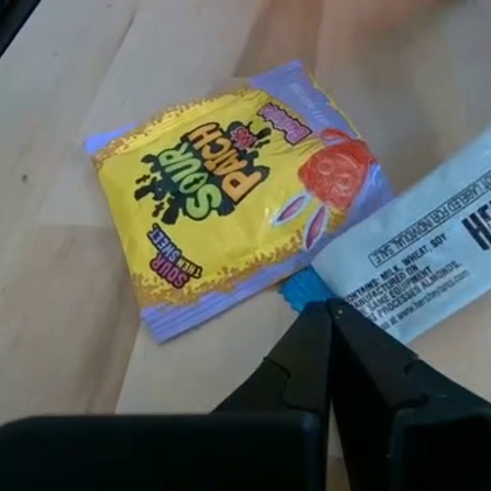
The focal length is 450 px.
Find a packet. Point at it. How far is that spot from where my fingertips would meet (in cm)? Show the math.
Where the fingertips would meet: at (334, 322), depth ≈ 10.9 cm
Packet: at (244, 177), depth ≈ 11.5 cm
Ahead = object depth - fingertip depth = 11.5 - 10.9 = 0.6 cm
Right of the fingertips ≈ -2.3 cm
Down from the fingertips ≈ -3.6 cm
Total distance = sqrt(ahead^2 + right^2 + down^2) = sqrt(0.6^2 + (-2.3)^2 + (-3.6)^2) = 4.3 cm
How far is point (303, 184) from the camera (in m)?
0.113
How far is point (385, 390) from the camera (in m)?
0.064
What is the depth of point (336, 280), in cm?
10.8
